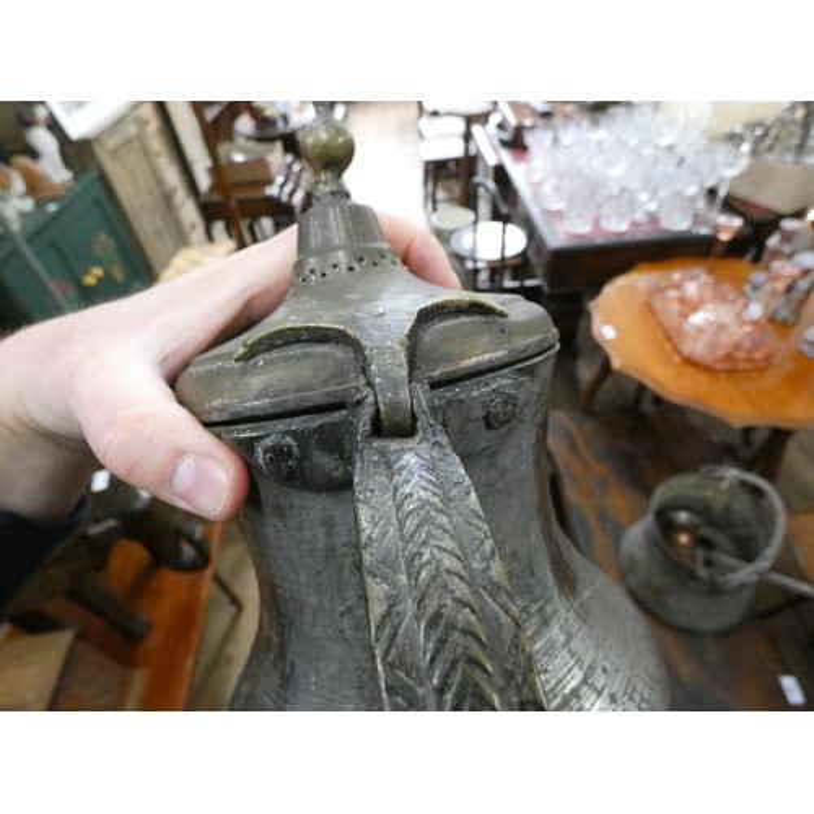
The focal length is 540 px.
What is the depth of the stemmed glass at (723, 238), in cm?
206.4
